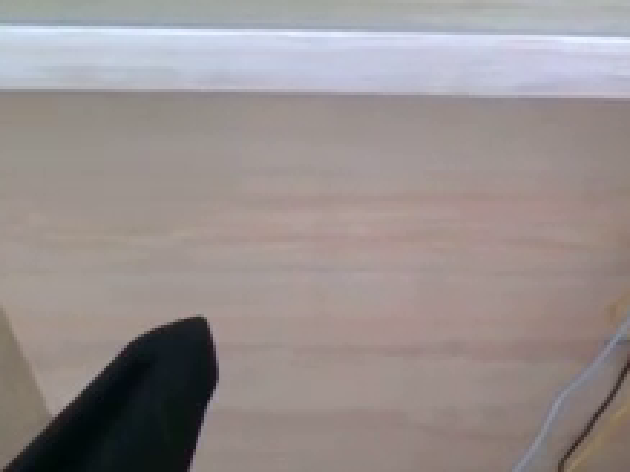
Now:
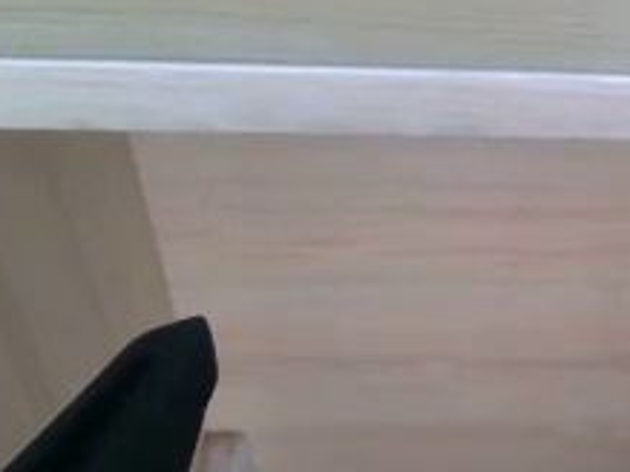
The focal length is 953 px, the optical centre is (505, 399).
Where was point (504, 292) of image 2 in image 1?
[318, 278]
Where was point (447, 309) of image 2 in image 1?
[263, 296]
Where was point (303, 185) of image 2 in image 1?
[90, 173]
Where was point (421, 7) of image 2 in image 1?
out of view
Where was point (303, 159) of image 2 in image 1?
[85, 147]
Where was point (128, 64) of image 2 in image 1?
out of view
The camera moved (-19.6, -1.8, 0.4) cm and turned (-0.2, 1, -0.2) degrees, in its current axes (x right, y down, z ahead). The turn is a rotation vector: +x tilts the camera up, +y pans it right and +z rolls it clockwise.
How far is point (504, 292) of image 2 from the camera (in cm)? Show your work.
Same point in image 1: (318, 278)
Lens distortion: small
Corrected for the turn = (318, 278) rotated by (0.2, -1, 0.2) degrees = (301, 273)
Parallax in x = 301 - 504 = -203 px
Pixels from centre = 301 - 505 = -204 px
Depth = (focal length * move right - pixels from centre * move ahead) / parallax = (953 * (-19.6) - (-204) * 0.4) / (-203) = (-18678.8 - (-81.6)) / (-203) = -18597.2 / (-203) = 91.6 cm
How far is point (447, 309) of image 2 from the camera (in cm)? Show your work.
Same point in image 1: (263, 296)
Lens distortion: small
Corrected for the turn = (263, 296) rotated by (0.2, -1, 0.2) degrees = (245, 291)
Parallax in x = 245 - 447 = -202 px
Pixels from centre = 245 - 505 = -260 px
Depth = (focal length * move right - pixels from centre * move ahead) / parallax = (953 * (-19.6) - (-260) * 0.4) / (-202) = (-18678.8 - (-104)) / (-202) = -18574.8 / (-202) = 92.0 cm
